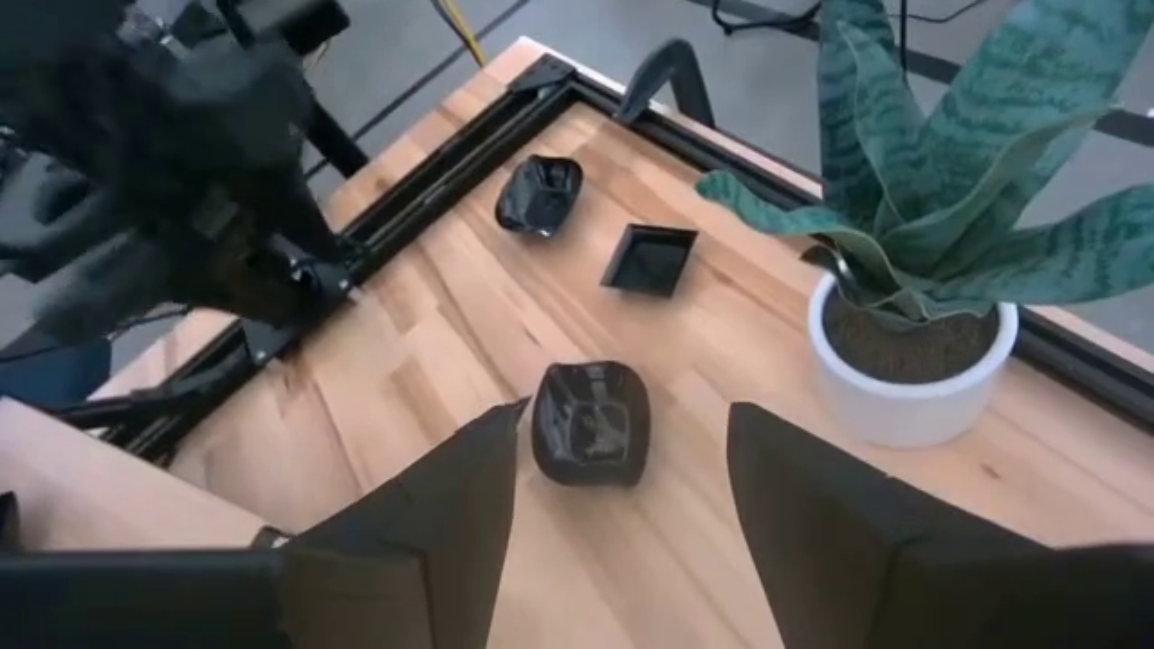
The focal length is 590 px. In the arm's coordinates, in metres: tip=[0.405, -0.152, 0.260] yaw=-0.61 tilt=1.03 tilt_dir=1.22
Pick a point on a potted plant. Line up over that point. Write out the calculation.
Potted plant: pixel (931, 179)
Going straight down, the gripper lands at: (790, 632)
Offset right in the image ≈ 0.105 m
Offset up in the image ≈ 0.145 m
Image right, in the arm's axes = (cos(yaw), sin(yaw)) = (cos(-0.61), sin(-0.61)) = (0.820, -0.573)
Image up, in the arm's axes = (-sin(yaw), cos(yaw)) = (0.573, 0.820)
Move = offset right · image right + offset up · image up = 0.105 · (0.820, -0.573) + 0.145 · (0.573, 0.820) = (0.169, 0.059) m
Target = tip + move = (0.405, -0.152) + (0.169, 0.059) = (0.574, -0.093) m
Distance to move = √(0.169² + 0.059²) = 0.179 m
Lined up before the move (within 0.02 m)? 0.179 ≥ 0.02, so no
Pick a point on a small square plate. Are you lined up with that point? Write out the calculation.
Small square plate: pixel (651, 255)
Going straight down, the gripper lands at: (790, 632)
Offset right in the image ≈ -0.049 m
Offset up in the image ≈ 0.273 m
Image right, in the arm's axes = (cos(yaw), sin(yaw)) = (cos(-0.61), sin(-0.61)) = (0.820, -0.573)
Image up, in the arm's axes = (-sin(yaw), cos(yaw)) = (0.573, 0.820)
Move = offset right · image right + offset up · image up = -0.049 · (0.820, -0.573) + 0.273 · (0.573, 0.820) = (0.116, 0.252) m
Target = tip + move = (0.405, -0.152) + (0.116, 0.252) = (0.521, 0.100) m
Distance to move = √(0.116² + 0.252²) = 0.277 m
Lined up (within 0.02 m)? 0.277 ≥ 0.02, so no
